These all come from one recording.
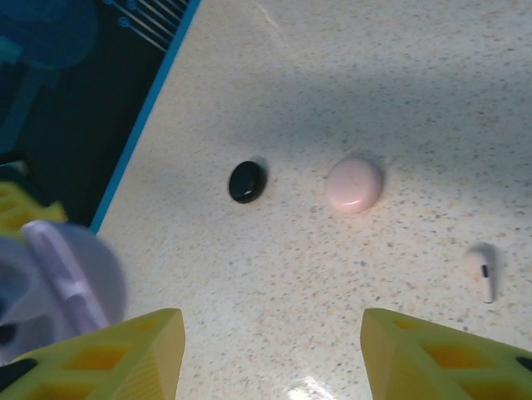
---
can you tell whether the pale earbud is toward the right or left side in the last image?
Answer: Right.
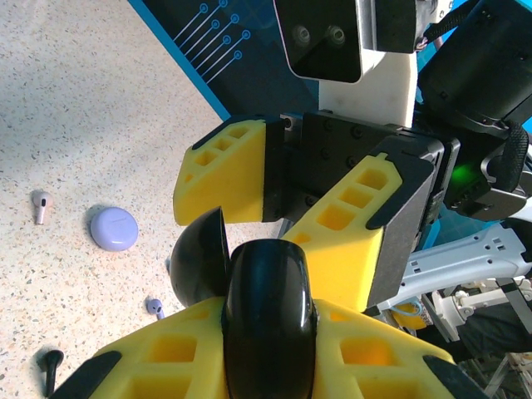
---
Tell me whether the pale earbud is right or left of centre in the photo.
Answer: Left.
